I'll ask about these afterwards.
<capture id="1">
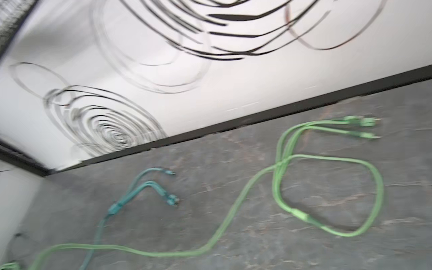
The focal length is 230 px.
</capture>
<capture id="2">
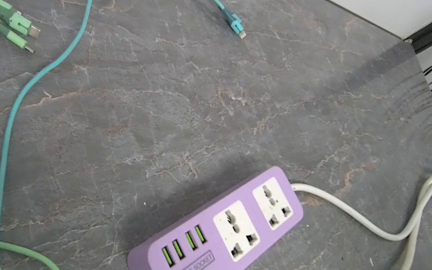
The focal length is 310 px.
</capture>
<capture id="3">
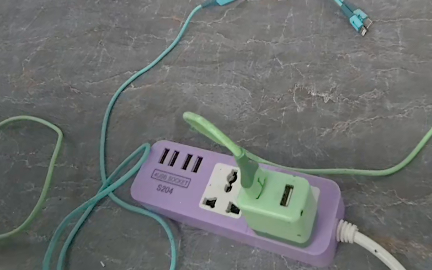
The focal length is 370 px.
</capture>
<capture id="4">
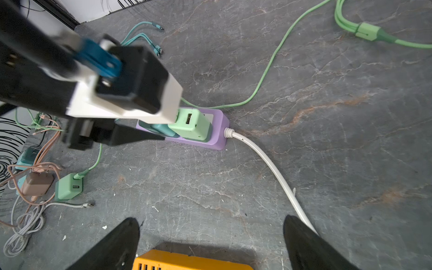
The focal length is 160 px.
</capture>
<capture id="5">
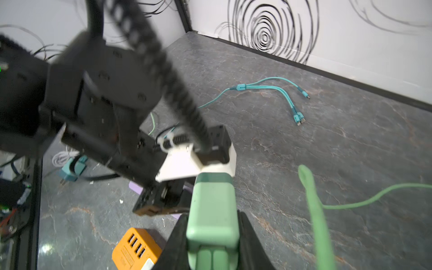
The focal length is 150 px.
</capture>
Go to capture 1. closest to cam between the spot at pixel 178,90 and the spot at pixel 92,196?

The spot at pixel 178,90 is nearer the lens.

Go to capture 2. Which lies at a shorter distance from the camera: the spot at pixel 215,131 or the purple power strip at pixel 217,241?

Pretty sure it's the purple power strip at pixel 217,241.

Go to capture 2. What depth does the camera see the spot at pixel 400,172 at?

50.8 cm from the camera.

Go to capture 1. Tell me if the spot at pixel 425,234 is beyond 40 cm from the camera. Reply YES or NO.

NO

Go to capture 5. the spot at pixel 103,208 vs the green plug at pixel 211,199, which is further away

The spot at pixel 103,208 sits farther back.

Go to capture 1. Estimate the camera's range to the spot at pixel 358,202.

That's 26.6 cm.

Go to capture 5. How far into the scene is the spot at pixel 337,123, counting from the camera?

It's about 28.7 cm away.

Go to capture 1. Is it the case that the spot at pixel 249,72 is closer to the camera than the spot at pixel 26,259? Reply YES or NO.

YES

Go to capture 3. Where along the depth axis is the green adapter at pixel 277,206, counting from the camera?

20.8 cm.

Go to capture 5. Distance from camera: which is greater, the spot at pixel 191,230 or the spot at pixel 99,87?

The spot at pixel 99,87.

